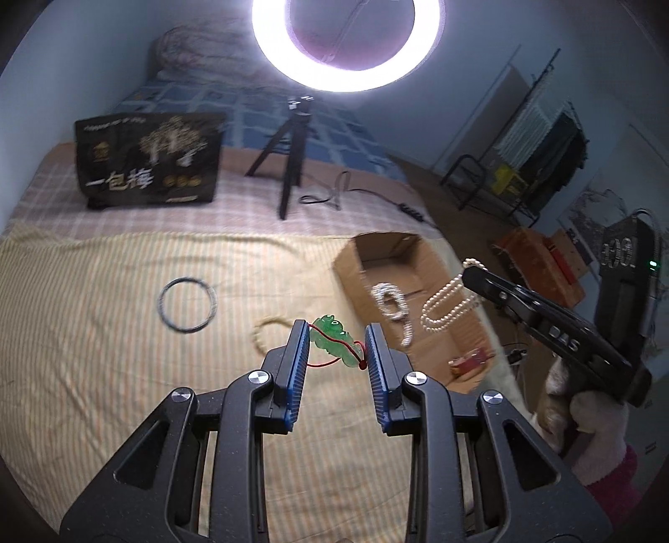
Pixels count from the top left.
Query: Which one's further back, point column 185, row 69 or point column 516, row 127?
Result: point column 516, row 127
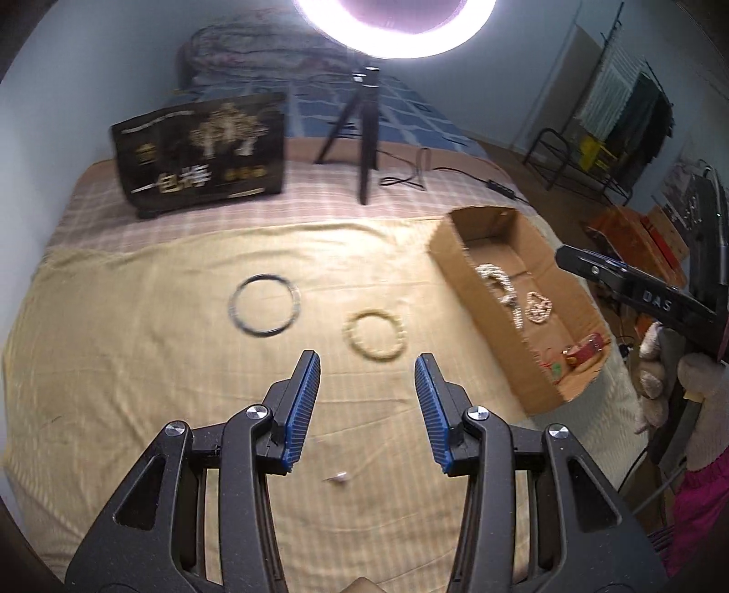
Query: Which one's further back, point column 533, row 393 or point column 539, row 236?
Result: point column 539, row 236
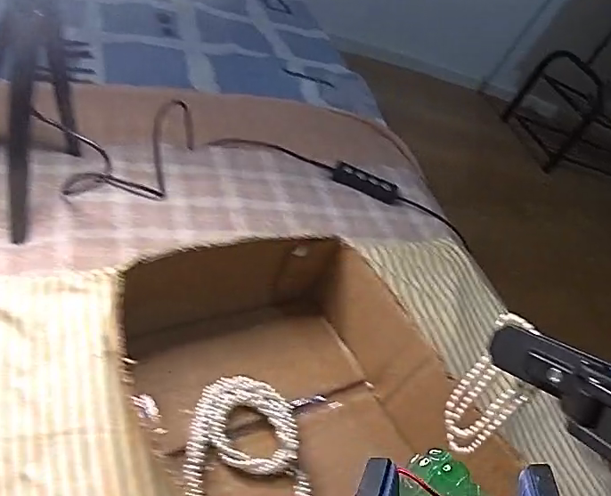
Query: Which one's further back, point column 488, row 63 or point column 375, row 351?
Result: point column 488, row 63
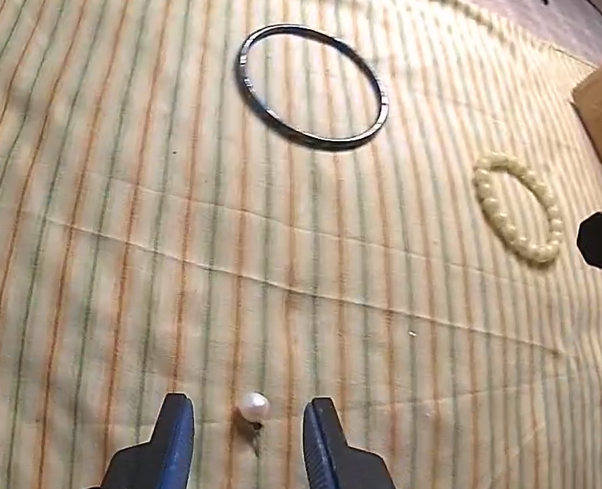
Query: Which one's further back, point column 85, row 9 or point column 339, row 449?
Result: point column 85, row 9
